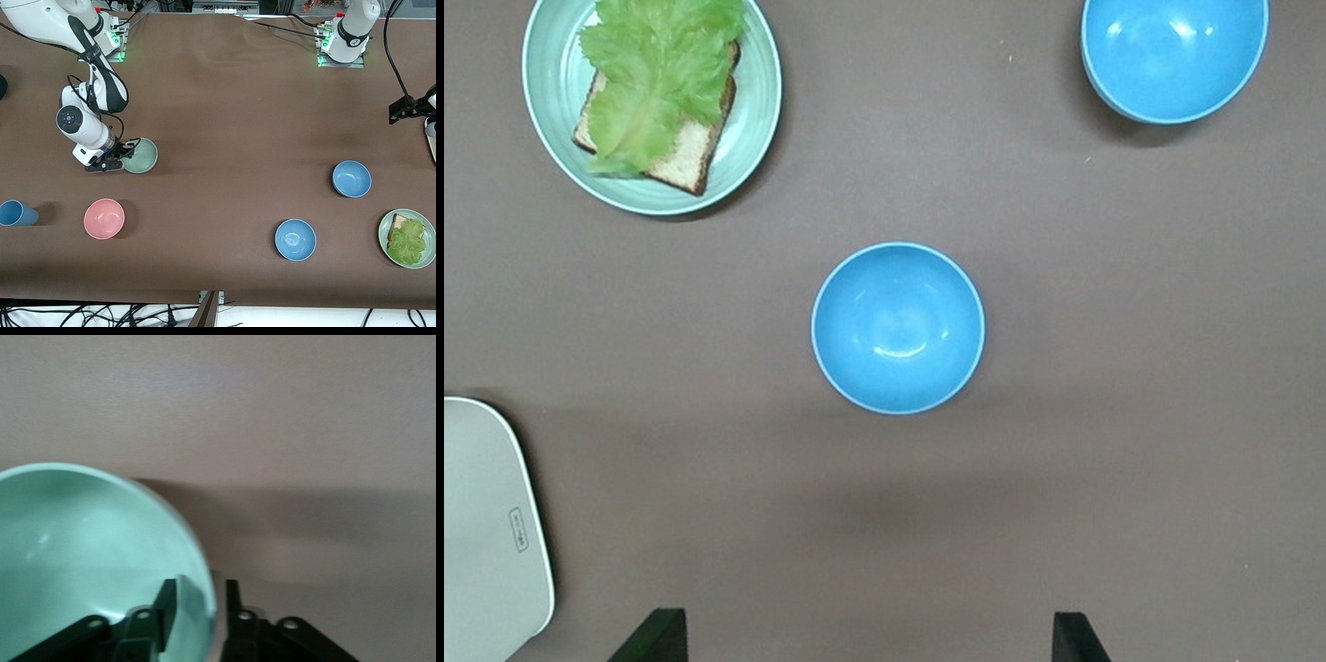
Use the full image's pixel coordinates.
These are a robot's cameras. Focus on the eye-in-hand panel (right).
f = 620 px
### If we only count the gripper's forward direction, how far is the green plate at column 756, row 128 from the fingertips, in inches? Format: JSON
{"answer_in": 14.0}

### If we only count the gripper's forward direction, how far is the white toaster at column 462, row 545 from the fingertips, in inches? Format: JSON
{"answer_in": 11.1}

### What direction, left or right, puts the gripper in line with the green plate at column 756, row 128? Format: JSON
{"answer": "left"}

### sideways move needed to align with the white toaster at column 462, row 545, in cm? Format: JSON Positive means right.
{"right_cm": -32.2}

